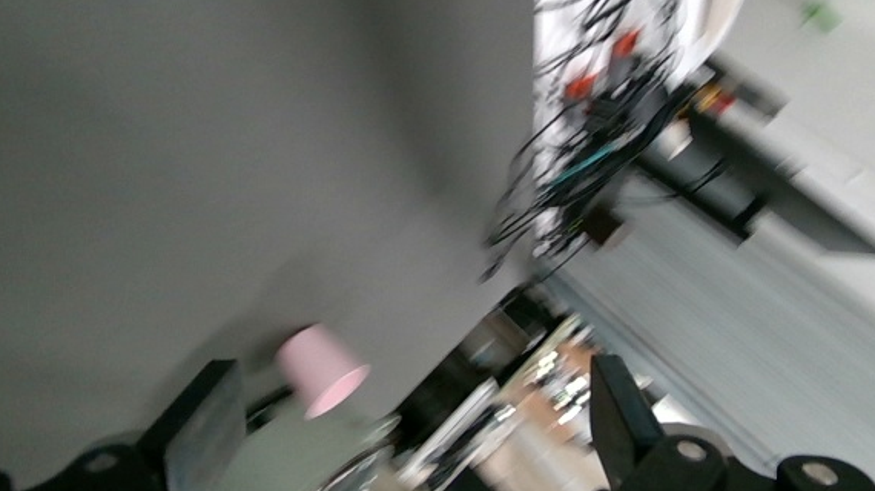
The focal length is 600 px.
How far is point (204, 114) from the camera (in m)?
0.40
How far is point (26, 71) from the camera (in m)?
0.30
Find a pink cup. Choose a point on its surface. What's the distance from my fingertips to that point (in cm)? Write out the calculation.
Where the fingertips would meet: at (419, 395), depth ≈ 16.4 cm
Pink cup: at (324, 365), depth ≈ 70.3 cm
Ahead = object depth - fingertip depth = 70.3 - 16.4 = 53.9 cm
Right of the fingertips ≈ -14.6 cm
Down from the fingertips ≈ 17.0 cm
Distance = sqrt(ahead^2 + right^2 + down^2) = sqrt(53.9^2 + (-14.6)^2 + 17.0^2) = 58.4 cm
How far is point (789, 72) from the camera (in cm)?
226.1
